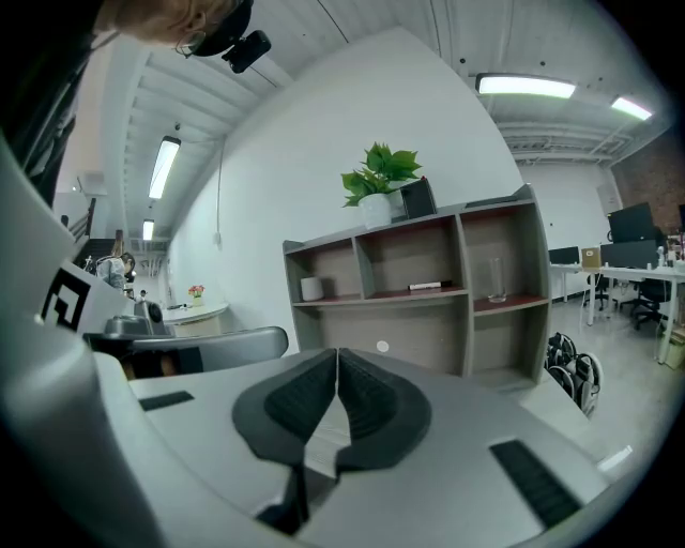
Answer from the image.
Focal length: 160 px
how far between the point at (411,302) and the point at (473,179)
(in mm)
roughly 496 millimeters
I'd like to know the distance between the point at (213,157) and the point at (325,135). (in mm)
They're about 1819 millimeters apart.
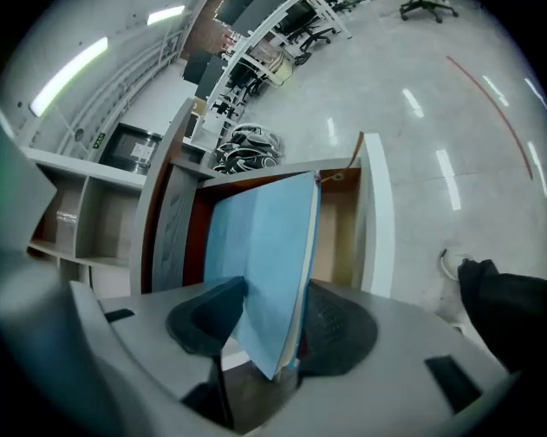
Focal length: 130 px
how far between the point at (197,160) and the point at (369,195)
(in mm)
roughly 3857 millimeters
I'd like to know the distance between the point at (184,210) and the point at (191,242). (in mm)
They're about 52 millimeters apart.
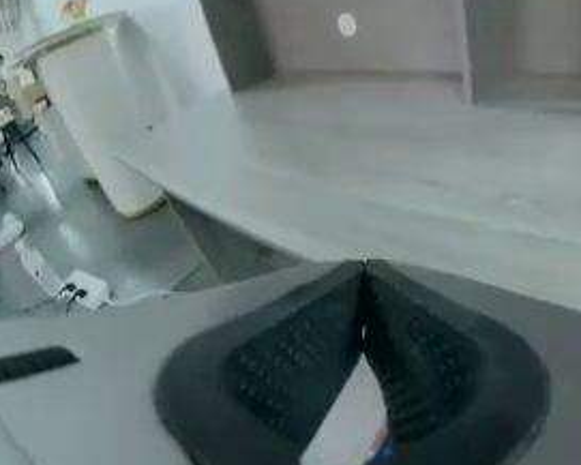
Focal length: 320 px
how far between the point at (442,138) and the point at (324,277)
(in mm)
roughly 338 millimeters
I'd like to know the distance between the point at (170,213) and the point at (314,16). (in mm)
They're about 972 millimeters apart.
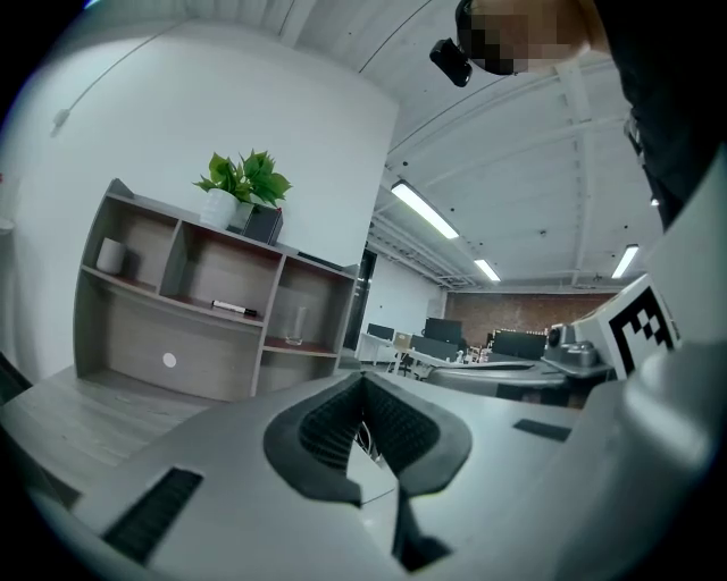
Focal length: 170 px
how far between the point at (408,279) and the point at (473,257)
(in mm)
roughly 1891 millimeters
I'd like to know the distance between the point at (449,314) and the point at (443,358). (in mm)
They're about 3466 millimeters apart.
